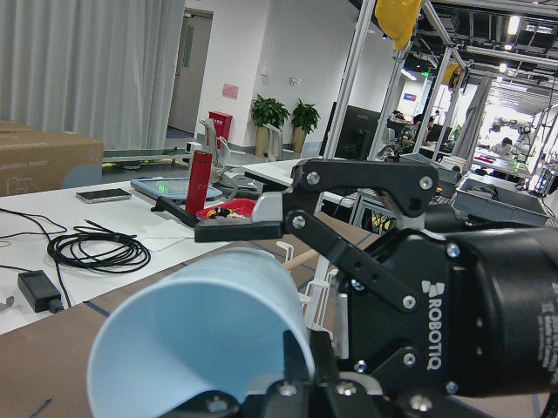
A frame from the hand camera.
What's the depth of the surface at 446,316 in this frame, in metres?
0.176 metres

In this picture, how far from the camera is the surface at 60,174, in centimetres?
285.5 centimetres

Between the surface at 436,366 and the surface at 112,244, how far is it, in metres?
1.008 metres

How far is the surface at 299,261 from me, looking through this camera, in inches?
23.6 inches

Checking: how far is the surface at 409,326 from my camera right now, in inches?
6.9 inches

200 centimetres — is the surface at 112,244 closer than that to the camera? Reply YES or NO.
YES

